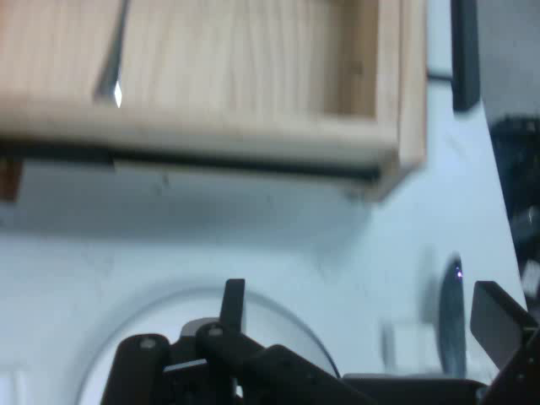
How far apart are the knife near (451, 331) and the surface at (65, 314) in real space, point to point?
27.3 cm
Need depth of the knife near (451, 331) from the camera.
35.9 cm
distance the surface at (497, 41) and the surface at (455, 345)
105.1 cm
Tell me how far into the scene the surface at (11, 257) sits, measured from the camera.
37.8 cm
hey which is further back, the surface at (497, 41) or the surface at (384, 178)
the surface at (497, 41)
Please verify whether the lens is less than 71 cm from the surface at (347, 285). (Y/N)
Y
In the actual world, the surface at (384, 178) is how far from the surface at (347, 285)?
9.1 cm
I'm wondering how far the surface at (11, 257) is from the surface at (333, 304).
23.9 cm
